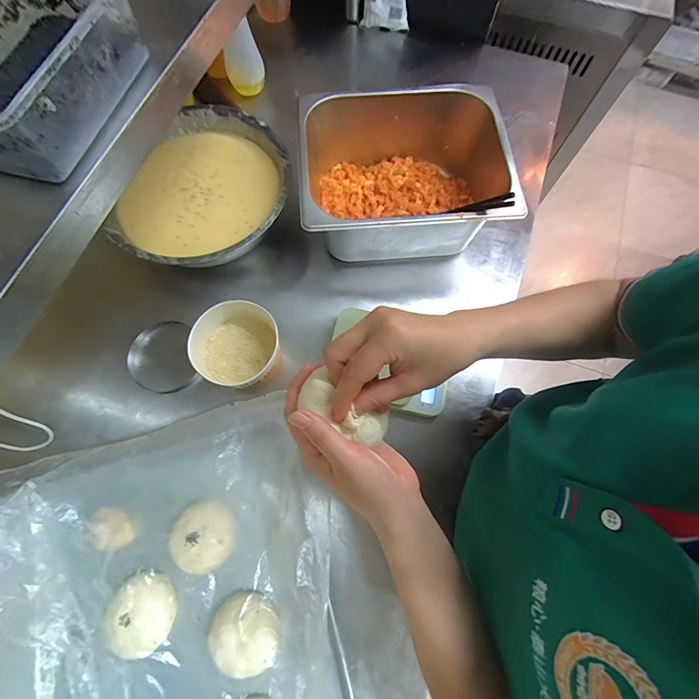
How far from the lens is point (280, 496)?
48.2 centimetres

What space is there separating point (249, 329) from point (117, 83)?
329 millimetres

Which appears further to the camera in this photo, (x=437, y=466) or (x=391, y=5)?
(x=391, y=5)

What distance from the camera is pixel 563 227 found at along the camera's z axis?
1.585m

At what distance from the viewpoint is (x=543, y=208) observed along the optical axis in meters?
1.586

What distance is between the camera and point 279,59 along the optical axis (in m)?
0.894

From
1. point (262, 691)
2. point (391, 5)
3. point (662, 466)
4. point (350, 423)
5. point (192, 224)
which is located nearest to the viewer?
point (662, 466)

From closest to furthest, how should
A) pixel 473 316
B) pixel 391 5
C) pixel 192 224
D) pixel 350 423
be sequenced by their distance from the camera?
pixel 350 423
pixel 473 316
pixel 192 224
pixel 391 5

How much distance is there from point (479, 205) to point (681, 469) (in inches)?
16.29

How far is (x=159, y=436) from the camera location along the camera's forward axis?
48.1 cm

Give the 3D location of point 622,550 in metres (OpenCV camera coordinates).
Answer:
(0.145, 0.107, 0.187)

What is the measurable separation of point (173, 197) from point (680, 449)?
0.721m

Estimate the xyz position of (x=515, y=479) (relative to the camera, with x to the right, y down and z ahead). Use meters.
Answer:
(0.135, 0.105, 0.285)

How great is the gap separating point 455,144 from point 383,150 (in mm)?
136

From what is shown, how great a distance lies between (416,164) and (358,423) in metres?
0.588

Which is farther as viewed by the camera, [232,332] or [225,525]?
[232,332]

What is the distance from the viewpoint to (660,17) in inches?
28.79

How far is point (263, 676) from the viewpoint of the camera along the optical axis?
430 millimetres

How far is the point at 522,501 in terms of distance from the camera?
26.2cm

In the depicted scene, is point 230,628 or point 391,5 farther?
point 391,5

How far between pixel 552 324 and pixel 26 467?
2.164 ft

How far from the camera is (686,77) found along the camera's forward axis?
5.711 ft

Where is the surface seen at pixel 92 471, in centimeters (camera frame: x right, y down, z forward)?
(-34.1, 16.2, 46.5)
